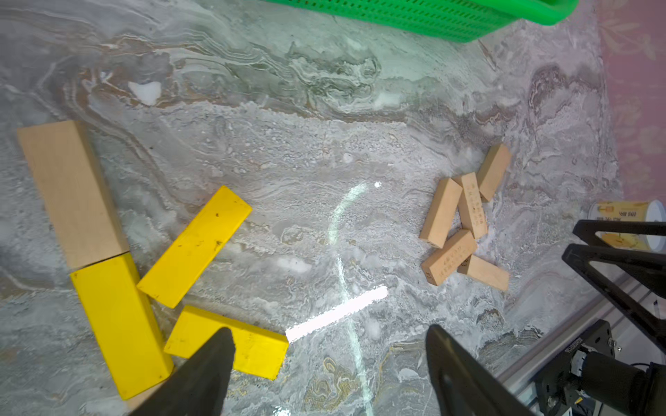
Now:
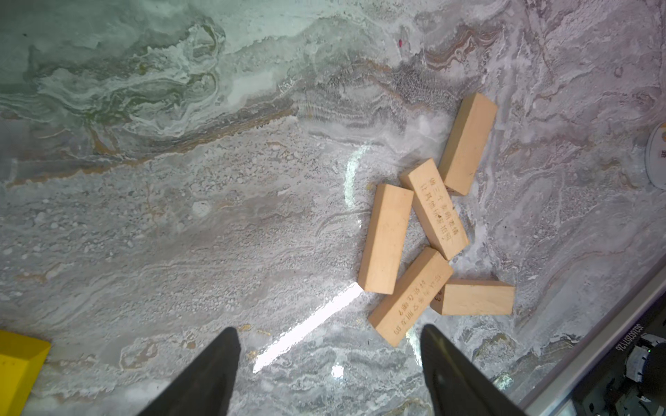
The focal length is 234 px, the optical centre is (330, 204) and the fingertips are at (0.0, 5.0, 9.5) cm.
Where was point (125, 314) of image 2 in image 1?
[292, 207]
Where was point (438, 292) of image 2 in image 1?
[465, 259]
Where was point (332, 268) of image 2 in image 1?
[407, 223]
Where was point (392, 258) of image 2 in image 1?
[445, 225]
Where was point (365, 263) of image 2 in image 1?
[428, 224]
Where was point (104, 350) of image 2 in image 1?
[275, 225]
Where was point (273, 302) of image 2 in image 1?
[371, 232]
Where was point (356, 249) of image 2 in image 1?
[422, 215]
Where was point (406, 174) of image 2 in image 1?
[458, 177]
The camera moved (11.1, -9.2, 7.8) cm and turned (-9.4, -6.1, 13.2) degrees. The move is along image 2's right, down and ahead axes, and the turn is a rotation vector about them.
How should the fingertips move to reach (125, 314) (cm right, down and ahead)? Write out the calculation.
Same point in image 1: (292, 207)
Lens distortion: small
Without the rotation = (292, 207) rotated by (9.4, 6.1, -13.2) degrees = (314, 175)
Parallax in x = 314 − 125 = 189 px
Pixels from centre = 314 − 330 = -16 px
Depth = (focal length × move right − pixels from centre × move ahead) / parallax = (234 × 11.1 − (-16) × 7.8) / 189 = (2597.4 − (-124.8)) / 189 = 2722.2 / 189 = 14.4 cm
Right of the camera ≈ -12.7 cm
Down from the camera ≈ 6.4 cm
Offset = (right, down, depth) − fingertips = (-12.7, 6.4, 14.4) − (0.0, 5.0, 9.5) = (-12.7, 1.4, 4.9) cm
Between the fingers? no
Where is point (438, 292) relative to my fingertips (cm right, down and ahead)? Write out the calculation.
Same point in image 1: (465, 259)
Lens distortion: small
Without the rotation = (465, 259) rotated by (9.4, 6.1, -13.2) degrees = (503, 186)
Parallax in y = 186 − 292 = -106 px
Pixels from centre = 186 − 204 = -18 px
Depth = (focal length × move down − pixels from centre × move ahead) / parallax = (234 × (-9.2) − (-18) × 7.8) / (-106) = (-2152.8 − (-140.4)) / (-106) = -2012.4 / (-106) = 19.0 cm
Right of the camera ≈ 8.8 cm
Down from the camera ≈ 6.7 cm
Offset = (right, down, depth) − fingertips = (8.8, 6.7, 19.0) − (0.0, 5.0, 9.5) = (8.8, 1.7, 9.5) cm
Between the fingers? no
